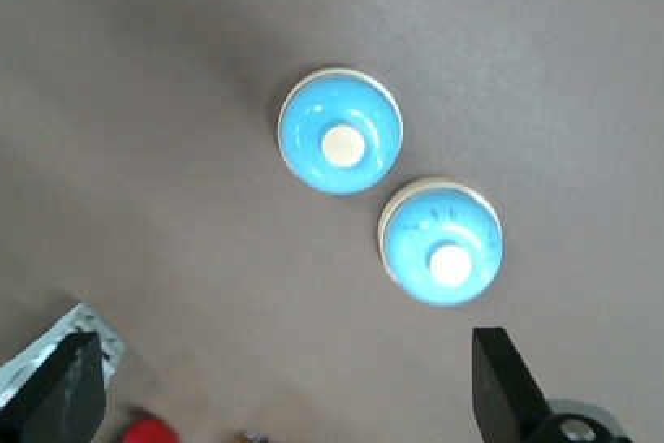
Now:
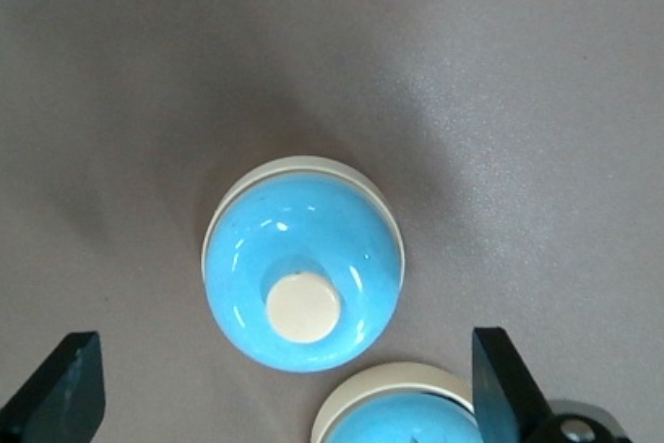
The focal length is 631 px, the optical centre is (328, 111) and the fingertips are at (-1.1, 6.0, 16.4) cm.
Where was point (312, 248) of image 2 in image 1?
[339, 114]
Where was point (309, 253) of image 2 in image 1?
[338, 117]
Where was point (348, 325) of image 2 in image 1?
[372, 151]
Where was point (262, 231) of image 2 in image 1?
[308, 113]
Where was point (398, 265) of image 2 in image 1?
[395, 114]
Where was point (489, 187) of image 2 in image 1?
[440, 55]
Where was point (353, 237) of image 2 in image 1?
[362, 103]
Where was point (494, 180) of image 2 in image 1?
[442, 50]
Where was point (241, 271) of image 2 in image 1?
[303, 138]
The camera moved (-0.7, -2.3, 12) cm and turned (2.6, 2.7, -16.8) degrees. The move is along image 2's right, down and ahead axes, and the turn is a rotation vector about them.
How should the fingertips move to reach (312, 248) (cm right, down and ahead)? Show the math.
Match in image 1: (339, 114)
Lens distortion: small
With the camera's turn undone = (339, 114) rotated by (-2.6, -2.7, 16.8) degrees = (304, 141)
Disparity in y = 141 - 248 = -107 px
Pixels from centre = 141 - 111 = 30 px
Depth = (focal length * move down - pixels from centre * move ahead) / disparity = (631 * (-2.3) - 30 * 12) / (-107) = (-1451.3 - 360) / (-107) = -1811.3 / (-107) = 16.9 cm
Right of the camera = (x - centre x) * depth / focal length = (312 - 328) * 16.9 / 631 = -0.4 cm
Down from the camera = (y - centre y) * depth / focal length = (248 - 111) * 16.9 / 631 = 3.7 cm
From the fingertips = (right, down, depth) - fingertips = (-0.4, 3.7, 16.9) - (-1.1, 6.0, 16.4) = (0.7, -2.3, 0.5) cm
Is that point where the fingertips would close? no
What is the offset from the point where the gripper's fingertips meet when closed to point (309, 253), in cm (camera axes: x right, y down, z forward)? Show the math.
Match in image 1: (338, 117)
Lens distortion: small
With the camera's turn undone = (338, 117) rotated by (-2.6, -2.7, 16.8) degrees = (302, 144)
Disparity in y = 144 - 253 = -109 px
Pixels from centre = 144 - 111 = 33 px
Depth = (focal length * move down - pixels from centre * move ahead) / disparity = (631 * (-2.3) - 33 * 12) / (-109) = (-1451.3 - 396) / (-109) = -1847.3 / (-109) = 16.9 cm
Right of the camera = (x - centre x) * depth / focal length = (309 - 328) * 16.9 / 631 = -0.5 cm
Down from the camera = (y - centre y) * depth / focal length = (253 - 111) * 16.9 / 631 = 3.8 cm
From the fingertips = (right, down, depth) - fingertips = (-0.5, 3.8, 16.9) - (-1.1, 6.0, 16.4) = (0.6, -2.2, 0.5) cm
Is that point where the fingertips would close? no
